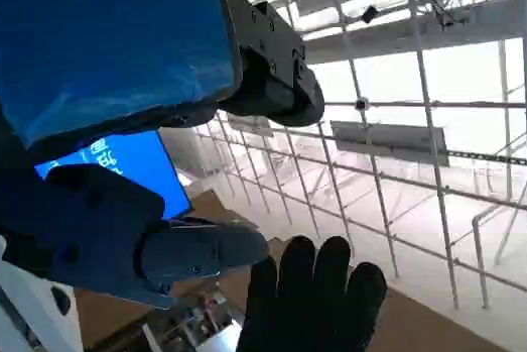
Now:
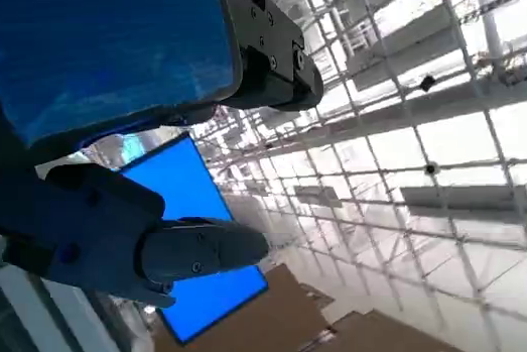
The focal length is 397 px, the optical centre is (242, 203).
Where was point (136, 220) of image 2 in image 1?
on the gripper
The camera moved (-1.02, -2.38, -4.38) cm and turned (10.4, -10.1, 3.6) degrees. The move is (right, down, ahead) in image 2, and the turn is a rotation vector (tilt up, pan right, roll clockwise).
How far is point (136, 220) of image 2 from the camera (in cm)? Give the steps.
Match in image 1: it moves with the camera, so can't triangulate
Depth by eye ~ 9.4 cm
